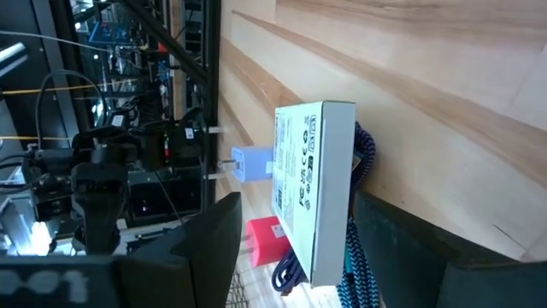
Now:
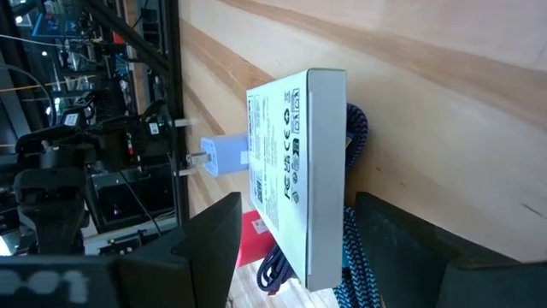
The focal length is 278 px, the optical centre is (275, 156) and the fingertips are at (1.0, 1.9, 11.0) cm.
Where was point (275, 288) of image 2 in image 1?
[288, 290]
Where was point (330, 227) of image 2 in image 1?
[334, 230]
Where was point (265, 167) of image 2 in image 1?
[285, 177]
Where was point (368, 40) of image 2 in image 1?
[380, 76]
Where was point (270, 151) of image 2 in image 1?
[290, 164]
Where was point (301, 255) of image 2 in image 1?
[309, 255]
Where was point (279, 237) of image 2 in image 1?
[293, 241]
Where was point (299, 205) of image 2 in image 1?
[310, 212]
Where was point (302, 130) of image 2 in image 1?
[316, 149]
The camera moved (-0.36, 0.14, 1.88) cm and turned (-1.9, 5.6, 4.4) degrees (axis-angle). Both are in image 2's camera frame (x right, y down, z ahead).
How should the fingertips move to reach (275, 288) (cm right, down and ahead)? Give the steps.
In image 1: (288, 290)
Lens distortion: small
Without the rotation = (288, 290) rotated by (1.9, -5.6, -4.4) degrees = (271, 278)
Shift in y = 278 − 288 = -10 px
Pixels from centre = 278 − 156 = 122 px
Depth = (focal length × move down − pixels from centre × move ahead) / shift = (278 × 0.14 − 122 × 1.88) / (-10) = (38.92 − 229.36) / (-10) = -190.44 / (-10) = 19.0 cm
Right of the camera = (x − centre x) × depth / focal length = (275 − 275) × 19.0 / 278 = 0.0 cm
Down from the camera = (y − centre y) × depth / focal length = (288 − 156) × 19.0 / 278 = 9.0 cm
Offset = (right, down, depth) − fingertips = (0.0, 9.0, 19.0) − (1.0, 1.9, 11.0) = (-1.0, 7.1, 8.0) cm
Between the fingers? no
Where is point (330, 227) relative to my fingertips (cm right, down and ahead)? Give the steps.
In image 1: (334, 230)
Lens distortion: small
Without the rotation = (334, 230) rotated by (1.9, -5.6, -4.4) degrees = (311, 215)
Shift in x = 311 − 330 = -19 px
Pixels from centre = 311 − 275 = 36 px
Depth = (focal length × move right − pixels from centre × move ahead) / shift = (278 × (-0.36) − 36 × 1.88) / (-19) = (-100.08 − 67.68) / (-19) = -167.76 / (-19) = 8.8 cm
Right of the camera = (x − centre x) × depth / focal length = (330 − 275) × 8.8 / 278 = 1.7 cm
Down from the camera = (y − centre y) × depth / focal length = (227 − 156) × 8.8 / 278 = 2.2 cm
Offset = (right, down, depth) − fingertips = (1.7, 2.2, 8.8) − (1.0, 1.9, 11.0) = (0.7, 0.3, -2.2) cm
Between the fingers? yes
